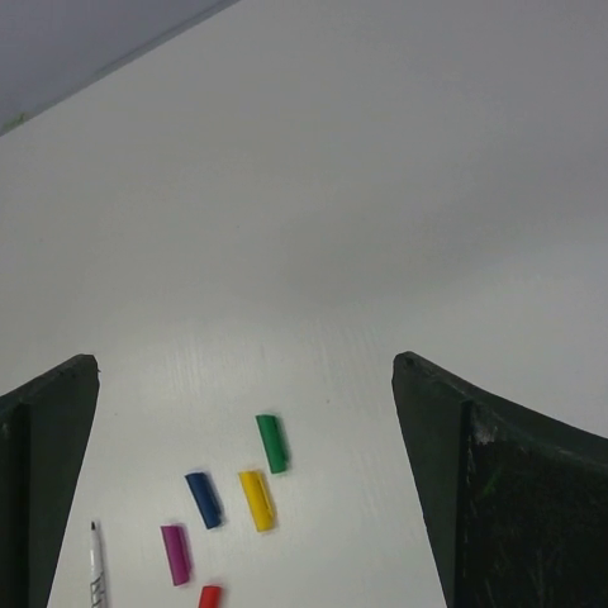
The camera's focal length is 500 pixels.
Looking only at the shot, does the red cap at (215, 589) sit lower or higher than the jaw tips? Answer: lower
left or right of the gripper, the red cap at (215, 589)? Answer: left
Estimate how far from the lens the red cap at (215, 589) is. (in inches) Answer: 13.5
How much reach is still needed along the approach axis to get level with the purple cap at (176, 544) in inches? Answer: 0.5
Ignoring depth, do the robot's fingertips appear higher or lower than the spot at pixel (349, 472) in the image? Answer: higher
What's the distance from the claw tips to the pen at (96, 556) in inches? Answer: 12.6
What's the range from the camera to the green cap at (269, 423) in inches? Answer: 13.9
